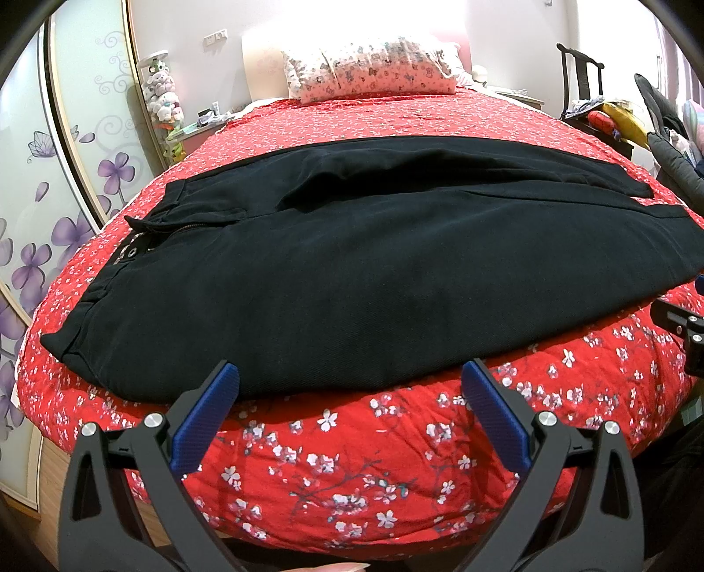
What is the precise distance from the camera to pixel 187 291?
0.17 m

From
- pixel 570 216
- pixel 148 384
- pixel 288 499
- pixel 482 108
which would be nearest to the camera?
pixel 288 499

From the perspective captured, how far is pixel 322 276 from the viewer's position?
0.525 feet

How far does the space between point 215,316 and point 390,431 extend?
0.12m

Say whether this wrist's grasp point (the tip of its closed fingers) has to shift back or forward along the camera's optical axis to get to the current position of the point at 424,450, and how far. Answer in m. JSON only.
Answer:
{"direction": "back", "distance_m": 0.030}

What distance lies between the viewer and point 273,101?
118.1 cm

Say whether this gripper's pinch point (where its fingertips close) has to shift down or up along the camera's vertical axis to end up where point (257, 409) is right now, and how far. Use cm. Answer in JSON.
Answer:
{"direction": "down", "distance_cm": 2.6}

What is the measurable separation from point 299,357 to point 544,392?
0.12 meters

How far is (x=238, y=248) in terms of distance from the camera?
20.1 cm

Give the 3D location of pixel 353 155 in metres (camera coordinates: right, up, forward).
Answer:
(0.003, 0.132, 0.244)

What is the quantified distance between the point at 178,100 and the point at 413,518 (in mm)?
2301

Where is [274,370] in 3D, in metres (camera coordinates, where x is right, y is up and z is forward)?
(-0.038, -0.040, 0.126)

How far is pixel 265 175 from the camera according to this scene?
0.33 meters

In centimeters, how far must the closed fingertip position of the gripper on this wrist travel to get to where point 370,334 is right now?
1.6

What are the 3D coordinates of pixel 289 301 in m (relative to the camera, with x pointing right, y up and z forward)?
(-0.035, -0.007, 0.151)

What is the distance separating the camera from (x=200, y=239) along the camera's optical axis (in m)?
0.23

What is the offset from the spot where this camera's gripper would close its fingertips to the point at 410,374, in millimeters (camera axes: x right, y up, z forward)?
(28, -6, -8)

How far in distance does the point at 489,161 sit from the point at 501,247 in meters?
0.14

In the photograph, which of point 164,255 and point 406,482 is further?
point 164,255

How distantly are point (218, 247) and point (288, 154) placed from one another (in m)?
0.23

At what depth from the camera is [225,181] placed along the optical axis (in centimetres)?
33.1

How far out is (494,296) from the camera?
0.13 metres

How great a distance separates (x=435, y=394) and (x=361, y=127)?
59.5 centimetres

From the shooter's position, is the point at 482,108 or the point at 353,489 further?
the point at 482,108

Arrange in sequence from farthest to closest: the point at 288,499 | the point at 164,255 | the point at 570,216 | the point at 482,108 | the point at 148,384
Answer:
the point at 482,108, the point at 164,255, the point at 570,216, the point at 148,384, the point at 288,499

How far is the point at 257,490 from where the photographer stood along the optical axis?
0.09 m
